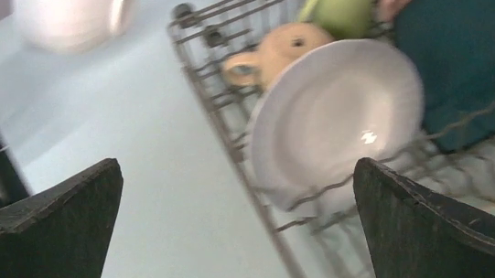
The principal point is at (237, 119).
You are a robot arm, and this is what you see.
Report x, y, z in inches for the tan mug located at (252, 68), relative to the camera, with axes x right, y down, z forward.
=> (0.7, -2.4, 18.4)
